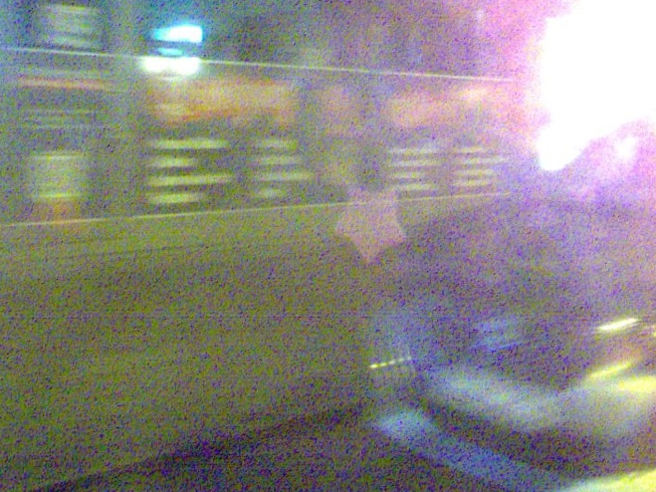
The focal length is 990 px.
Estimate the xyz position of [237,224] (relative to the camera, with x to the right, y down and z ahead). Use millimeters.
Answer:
(-792, -174, 8568)

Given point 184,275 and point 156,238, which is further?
point 156,238

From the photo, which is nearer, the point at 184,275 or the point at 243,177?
the point at 184,275

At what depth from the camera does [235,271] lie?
785 centimetres

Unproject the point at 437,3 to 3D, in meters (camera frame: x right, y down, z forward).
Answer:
(1.35, -2.89, 12.13)

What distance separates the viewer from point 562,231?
4.06 meters

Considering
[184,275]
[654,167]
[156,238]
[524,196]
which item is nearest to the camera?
[524,196]

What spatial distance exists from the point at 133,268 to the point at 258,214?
1.59m

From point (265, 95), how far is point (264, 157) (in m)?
0.54

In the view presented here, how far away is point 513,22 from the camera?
1131 cm

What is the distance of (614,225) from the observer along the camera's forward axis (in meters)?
3.97

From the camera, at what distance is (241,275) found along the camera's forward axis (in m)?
7.52

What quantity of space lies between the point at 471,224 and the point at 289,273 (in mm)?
3719

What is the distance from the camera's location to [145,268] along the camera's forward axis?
24.8ft

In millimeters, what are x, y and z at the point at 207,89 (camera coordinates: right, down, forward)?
(-1019, -1261, 8195)

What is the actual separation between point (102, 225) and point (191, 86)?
136 cm

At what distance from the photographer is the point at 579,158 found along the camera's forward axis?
5061 mm

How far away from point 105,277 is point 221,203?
157cm

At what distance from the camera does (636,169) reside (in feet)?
18.4

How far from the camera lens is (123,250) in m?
7.81

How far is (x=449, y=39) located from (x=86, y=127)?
19.4 ft

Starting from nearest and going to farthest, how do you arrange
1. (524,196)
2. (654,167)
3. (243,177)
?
(524,196) < (654,167) < (243,177)

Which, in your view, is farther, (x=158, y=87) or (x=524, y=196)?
(x=158, y=87)
